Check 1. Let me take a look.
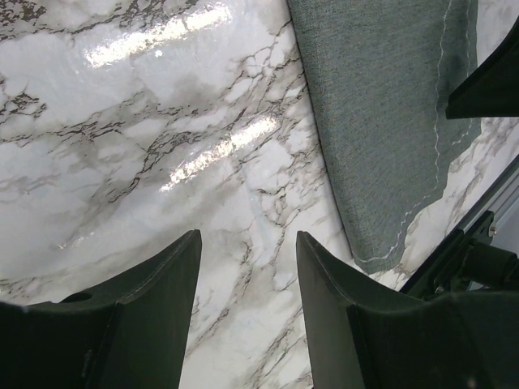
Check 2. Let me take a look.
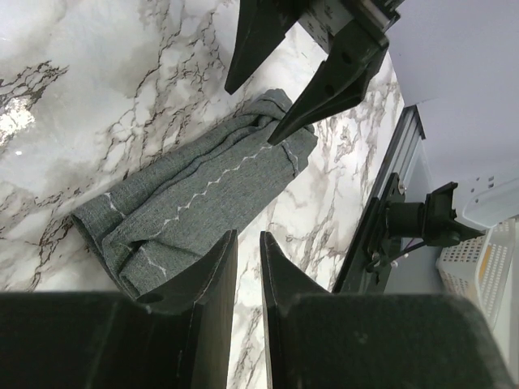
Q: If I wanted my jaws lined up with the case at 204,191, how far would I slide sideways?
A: Left: 4.0 cm
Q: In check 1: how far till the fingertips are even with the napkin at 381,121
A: 16.3 cm
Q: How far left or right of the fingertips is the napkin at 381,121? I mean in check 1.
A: Right: 11.9 cm
